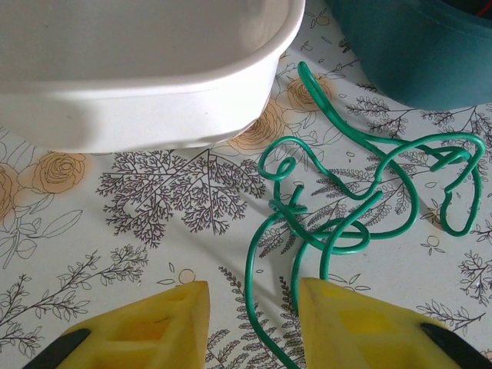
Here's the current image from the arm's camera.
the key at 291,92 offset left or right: Can't see any key.
